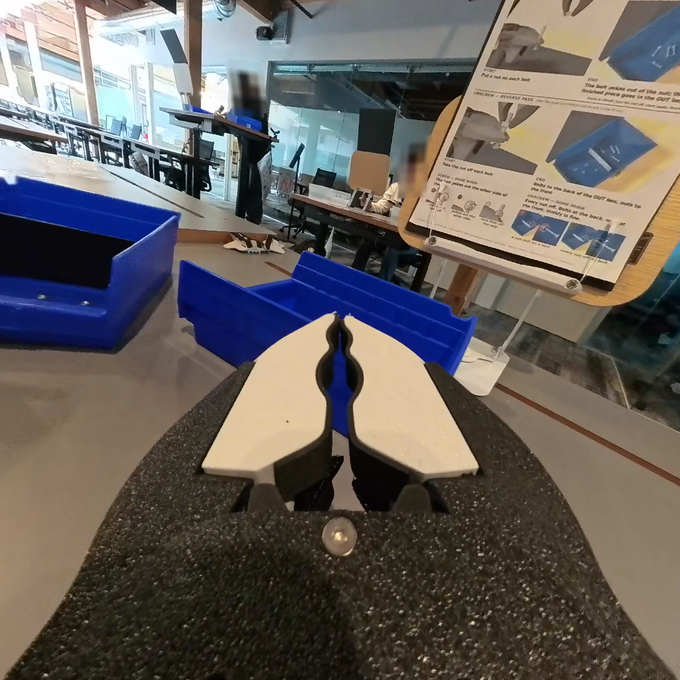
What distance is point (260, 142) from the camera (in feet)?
10.278

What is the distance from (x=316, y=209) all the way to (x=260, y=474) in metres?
2.440

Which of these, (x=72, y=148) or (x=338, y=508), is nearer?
(x=338, y=508)

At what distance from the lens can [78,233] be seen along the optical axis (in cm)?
33.7

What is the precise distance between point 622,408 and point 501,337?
2.501 metres

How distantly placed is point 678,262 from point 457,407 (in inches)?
160.71

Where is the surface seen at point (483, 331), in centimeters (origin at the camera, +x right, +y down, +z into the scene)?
(137.4, -8.0, 273.7)

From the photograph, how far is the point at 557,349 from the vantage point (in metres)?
2.809

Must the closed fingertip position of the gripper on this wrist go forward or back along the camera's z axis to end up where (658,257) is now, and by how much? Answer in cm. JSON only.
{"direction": "forward", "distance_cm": 20.3}

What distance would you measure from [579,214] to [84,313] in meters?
0.582

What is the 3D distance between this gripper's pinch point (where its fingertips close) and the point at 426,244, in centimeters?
36.2

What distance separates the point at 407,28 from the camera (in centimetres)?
345.3

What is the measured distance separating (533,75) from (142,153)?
16.508 ft

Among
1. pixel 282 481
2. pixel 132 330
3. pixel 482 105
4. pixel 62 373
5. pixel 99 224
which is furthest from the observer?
pixel 99 224

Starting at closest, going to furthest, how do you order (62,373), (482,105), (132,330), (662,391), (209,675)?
(209,675) < (62,373) < (132,330) < (482,105) < (662,391)

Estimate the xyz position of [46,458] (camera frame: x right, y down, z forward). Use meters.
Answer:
(-0.197, 0.080, 0.192)

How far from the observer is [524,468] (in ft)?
0.208

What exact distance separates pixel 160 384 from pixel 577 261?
0.512 metres

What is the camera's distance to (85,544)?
0.519 ft

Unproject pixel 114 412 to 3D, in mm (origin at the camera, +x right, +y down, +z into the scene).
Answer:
(-186, 60, 236)

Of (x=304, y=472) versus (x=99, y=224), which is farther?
(x=99, y=224)

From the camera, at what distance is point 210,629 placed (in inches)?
1.53

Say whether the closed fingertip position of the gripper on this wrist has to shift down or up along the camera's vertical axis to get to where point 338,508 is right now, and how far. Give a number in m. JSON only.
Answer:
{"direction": "down", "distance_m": 0.135}

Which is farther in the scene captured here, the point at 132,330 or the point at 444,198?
the point at 444,198

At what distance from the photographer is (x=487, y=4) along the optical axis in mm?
2939

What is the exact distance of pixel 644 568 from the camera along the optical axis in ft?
0.745

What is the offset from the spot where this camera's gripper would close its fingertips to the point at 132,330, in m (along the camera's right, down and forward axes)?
(-0.244, -0.001, 0.194)
